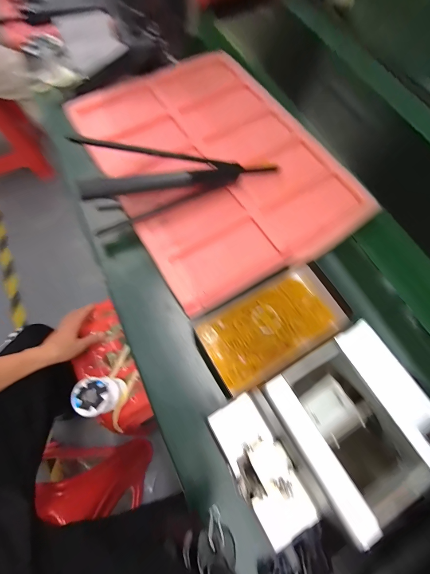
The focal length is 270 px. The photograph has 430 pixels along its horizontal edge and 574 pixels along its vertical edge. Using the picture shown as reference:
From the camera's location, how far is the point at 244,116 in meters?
0.531

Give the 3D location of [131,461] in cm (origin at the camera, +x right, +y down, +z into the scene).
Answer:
(-23.8, 49.8, 75.7)

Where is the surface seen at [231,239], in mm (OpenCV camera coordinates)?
(27, -79, 441)

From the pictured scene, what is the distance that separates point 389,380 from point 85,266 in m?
1.378

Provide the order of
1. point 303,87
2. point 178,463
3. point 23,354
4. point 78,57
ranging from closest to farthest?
point 178,463
point 23,354
point 78,57
point 303,87

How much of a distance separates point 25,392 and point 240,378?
526mm

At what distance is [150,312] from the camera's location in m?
0.433

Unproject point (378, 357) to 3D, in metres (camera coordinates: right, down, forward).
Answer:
(0.150, 0.065, 0.244)

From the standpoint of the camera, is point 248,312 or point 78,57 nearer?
point 248,312

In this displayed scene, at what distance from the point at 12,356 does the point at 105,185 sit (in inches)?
14.00

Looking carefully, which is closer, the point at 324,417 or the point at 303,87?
the point at 324,417

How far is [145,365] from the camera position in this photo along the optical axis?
40.9 centimetres

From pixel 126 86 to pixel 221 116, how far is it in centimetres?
21.3

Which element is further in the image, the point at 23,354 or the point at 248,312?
the point at 23,354

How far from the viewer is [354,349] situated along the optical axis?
0.244 meters

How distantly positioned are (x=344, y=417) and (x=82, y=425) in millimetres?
986

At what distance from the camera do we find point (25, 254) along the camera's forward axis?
129.3 centimetres

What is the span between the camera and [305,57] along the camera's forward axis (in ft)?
2.522

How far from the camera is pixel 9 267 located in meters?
1.215

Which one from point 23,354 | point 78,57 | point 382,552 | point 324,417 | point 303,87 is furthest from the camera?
point 303,87

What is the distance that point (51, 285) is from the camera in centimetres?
131.5

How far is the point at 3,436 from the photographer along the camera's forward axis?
1.846 ft

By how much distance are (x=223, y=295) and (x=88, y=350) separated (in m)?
0.394
